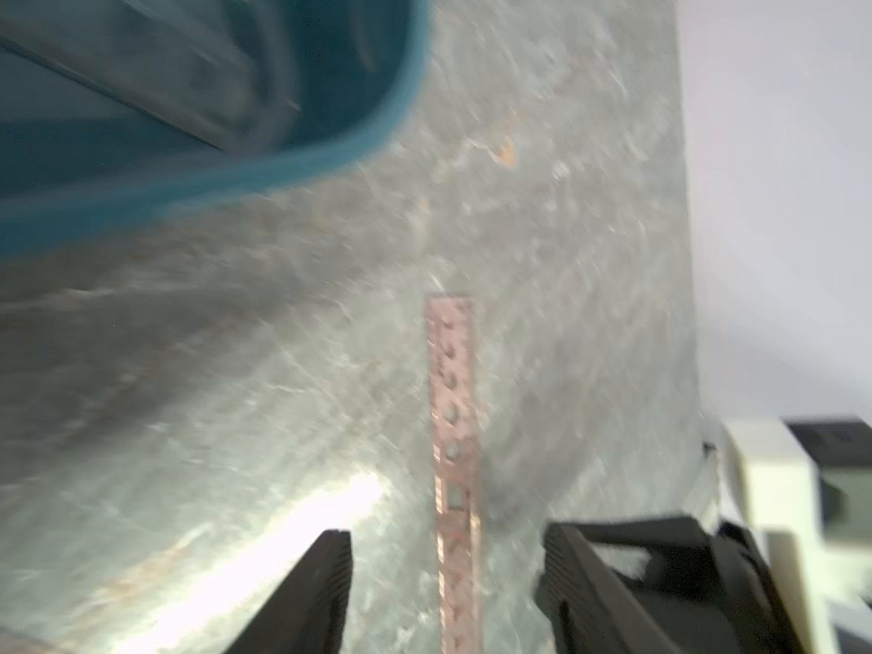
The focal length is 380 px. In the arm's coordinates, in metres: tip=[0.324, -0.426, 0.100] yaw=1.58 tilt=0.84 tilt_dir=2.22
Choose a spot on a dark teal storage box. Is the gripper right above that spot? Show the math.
Dark teal storage box: pixel (60, 167)
Going straight down, the gripper lands at: (311, 465)
Error right in the picture: about -0.072 m
Error up in the picture: about 0.093 m
Picture right, in the arm's axes = (cos(yaw), sin(yaw)) = (cos(1.58), sin(1.58)) = (-0.009, 1.000)
Picture up, in the arm's axes = (-sin(yaw), cos(yaw)) = (-1.000, -0.009)
Move = error right * picture right + error up * picture up = -0.072 * (-0.009, 1.000) + 0.093 * (-1.000, -0.009) = (-0.092, -0.073) m
Goal = tip + move = (0.324, -0.426) + (-0.092, -0.073) = (0.232, -0.499) m
Length of the move = sqrt((-0.092)^2 + (-0.073)^2) = 0.117 m
Lined up (within 0.02 m)? 0.117 >= 0.02, so no
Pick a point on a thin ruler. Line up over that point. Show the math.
Thin ruler: pixel (451, 350)
Going straight down, the gripper lands at: (311, 465)
Error right in the picture: about 0.074 m
Error up in the picture: about 0.040 m
Picture right, in the arm's axes = (cos(yaw), sin(yaw)) = (cos(1.58), sin(1.58)) = (-0.009, 1.000)
Picture up, in the arm's axes = (-sin(yaw), cos(yaw)) = (-1.000, -0.009)
Move = error right * picture right + error up * picture up = 0.074 * (-0.009, 1.000) + 0.040 * (-1.000, -0.009) = (-0.041, 0.074) m
Goal = tip + move = (0.324, -0.426) + (-0.041, 0.074) = (0.283, -0.352) m
Length of the move = sqrt((-0.041)^2 + 0.074^2) = 0.085 m
Lined up before the move (within 0.02 m)? 0.085 >= 0.02, so no
